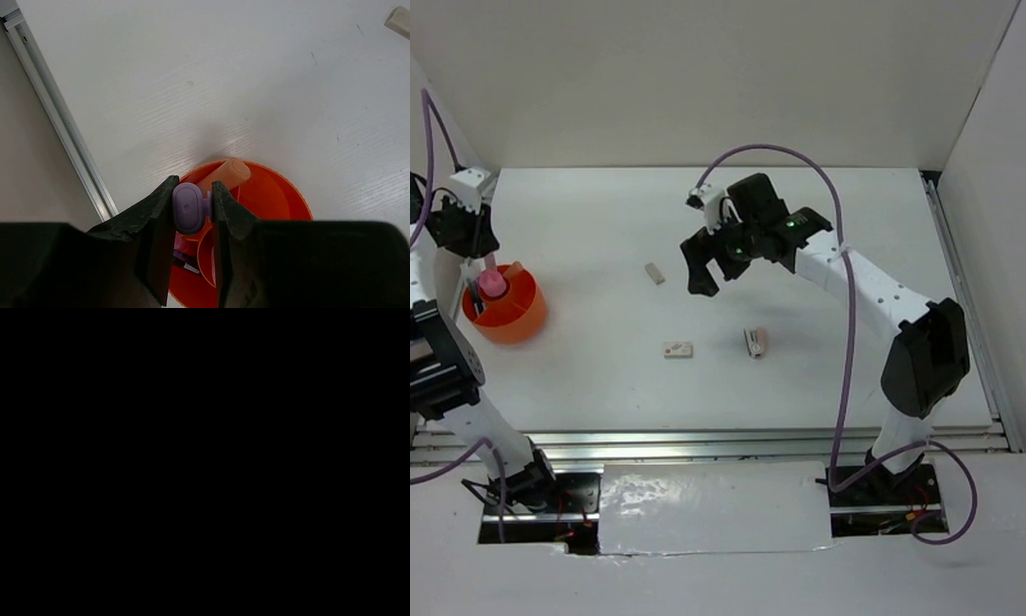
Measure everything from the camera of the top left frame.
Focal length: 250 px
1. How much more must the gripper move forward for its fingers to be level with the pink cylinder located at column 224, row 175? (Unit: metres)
Along where the gripper points, the separation between its tips and the pink cylinder located at column 224, row 175 is 0.035 m.
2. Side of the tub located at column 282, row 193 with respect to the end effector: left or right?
Relative to my fingers, the tub located at column 282, row 193 is on my right.
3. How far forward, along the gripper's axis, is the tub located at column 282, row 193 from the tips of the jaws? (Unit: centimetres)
The approach depth from the fingertips to the tub located at column 282, row 193 is about 4.9 cm.
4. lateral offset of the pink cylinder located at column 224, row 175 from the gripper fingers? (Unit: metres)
The lateral move that lines the hand up with the pink cylinder located at column 224, row 175 is 0.021 m right.
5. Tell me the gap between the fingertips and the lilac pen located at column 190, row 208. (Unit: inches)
The Euclidean distance from the gripper fingertips to the lilac pen located at column 190, row 208 is 1.1 in.
